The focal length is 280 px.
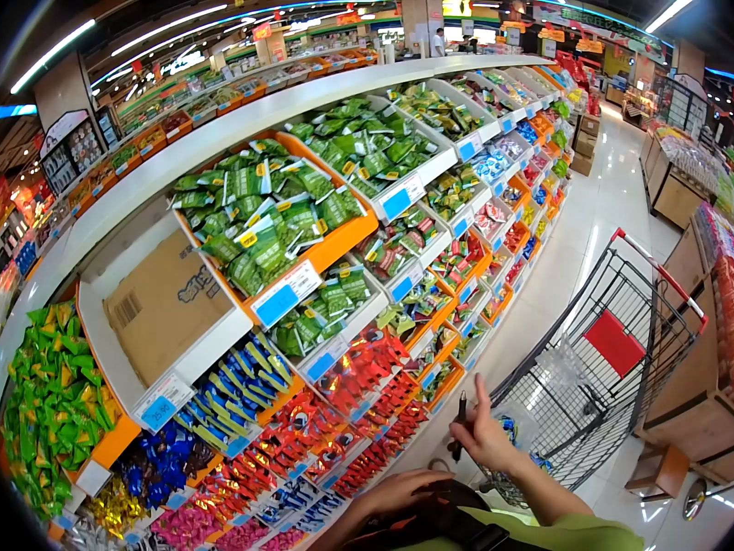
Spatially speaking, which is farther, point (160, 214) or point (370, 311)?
point (370, 311)

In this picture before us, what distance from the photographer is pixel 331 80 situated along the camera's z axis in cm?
50.3

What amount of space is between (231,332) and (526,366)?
1.085 m

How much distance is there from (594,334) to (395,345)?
0.840 meters

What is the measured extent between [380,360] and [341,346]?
16.8cm

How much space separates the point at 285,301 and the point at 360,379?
1.095 ft

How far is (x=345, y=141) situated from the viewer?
41.3cm

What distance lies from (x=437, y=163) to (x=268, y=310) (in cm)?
35.0

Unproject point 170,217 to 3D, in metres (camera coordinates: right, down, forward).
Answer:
(-0.326, -0.094, 0.376)

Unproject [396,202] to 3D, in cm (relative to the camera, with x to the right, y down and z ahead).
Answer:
(4.3, -10.6, 40.2)

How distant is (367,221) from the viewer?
1.239ft

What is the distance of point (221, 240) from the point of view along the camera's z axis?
290 millimetres

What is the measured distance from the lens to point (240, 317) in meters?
0.298

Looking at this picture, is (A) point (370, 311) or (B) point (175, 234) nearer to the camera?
(B) point (175, 234)

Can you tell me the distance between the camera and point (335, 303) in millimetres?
489

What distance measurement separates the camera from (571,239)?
1.873 metres

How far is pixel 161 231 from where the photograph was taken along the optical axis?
0.370 meters

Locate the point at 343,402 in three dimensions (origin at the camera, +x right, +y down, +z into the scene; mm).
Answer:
(-54, 273, 567)

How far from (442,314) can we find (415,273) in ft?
0.754

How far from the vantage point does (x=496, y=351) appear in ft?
5.055
